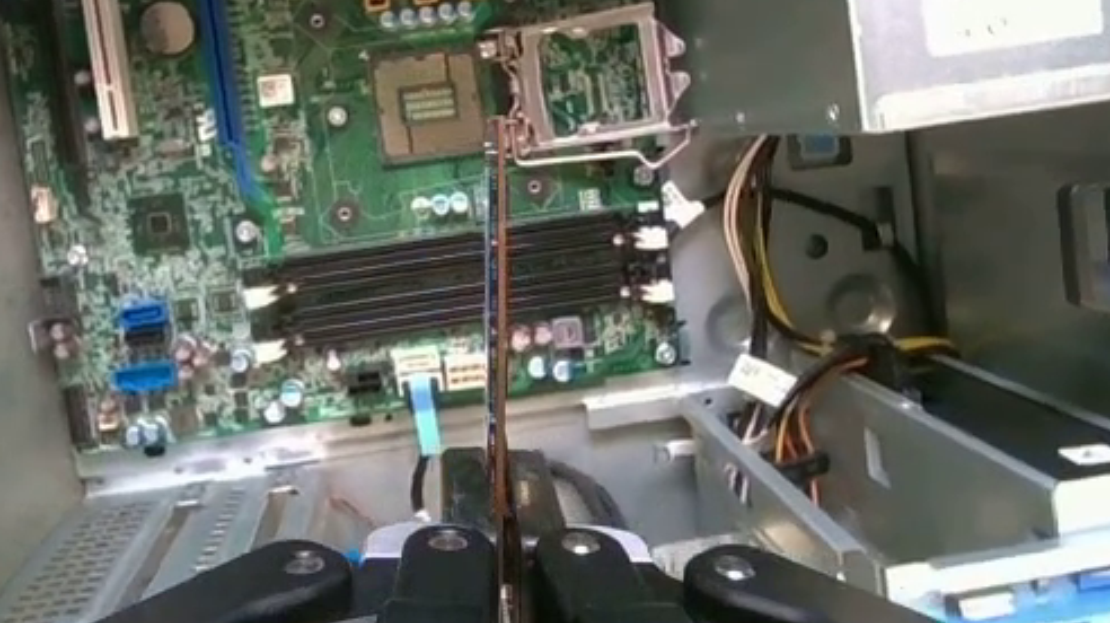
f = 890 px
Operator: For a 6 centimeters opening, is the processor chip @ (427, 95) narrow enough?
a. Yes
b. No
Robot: a
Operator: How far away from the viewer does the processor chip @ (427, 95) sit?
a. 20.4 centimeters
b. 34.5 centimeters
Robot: b
